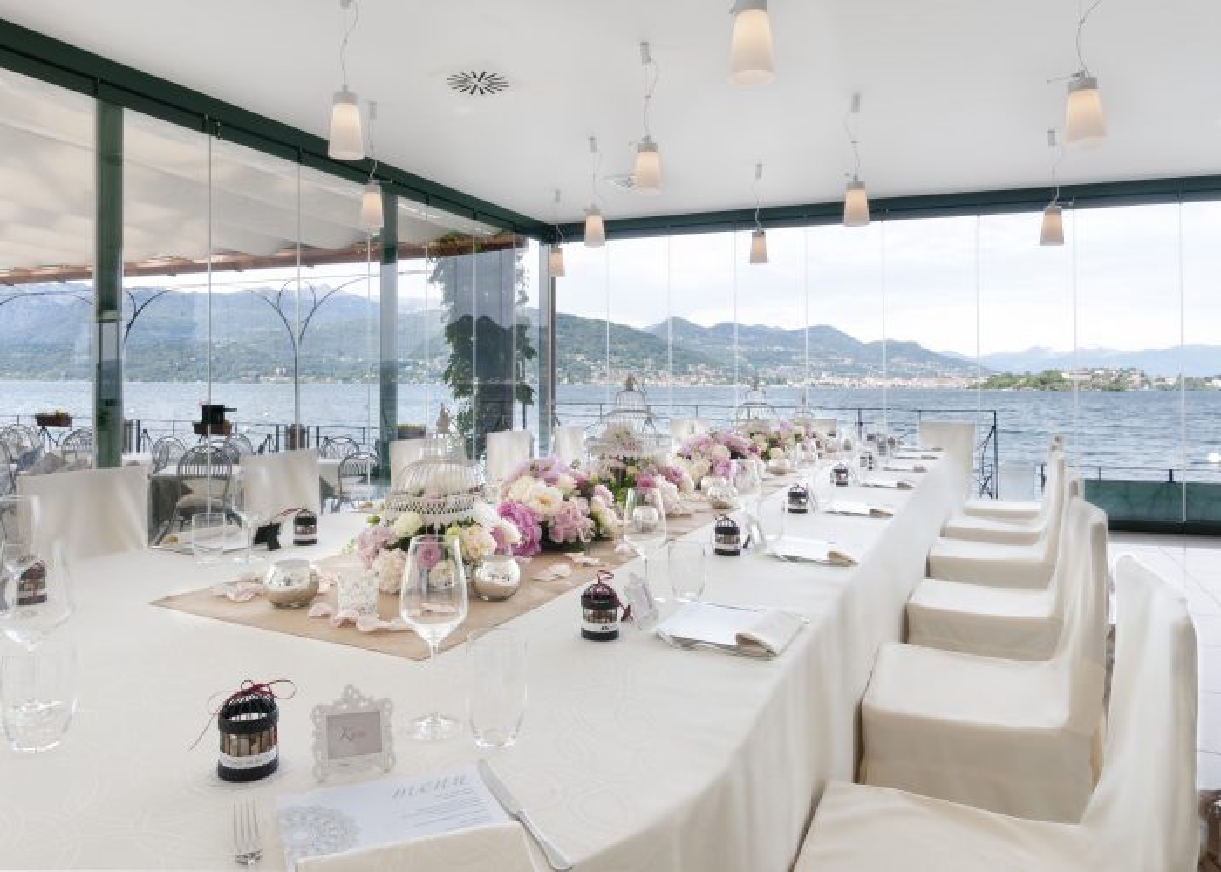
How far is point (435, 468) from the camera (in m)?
1.809
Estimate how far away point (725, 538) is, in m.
2.213
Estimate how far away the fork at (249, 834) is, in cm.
79.1
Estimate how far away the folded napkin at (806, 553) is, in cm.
217.0
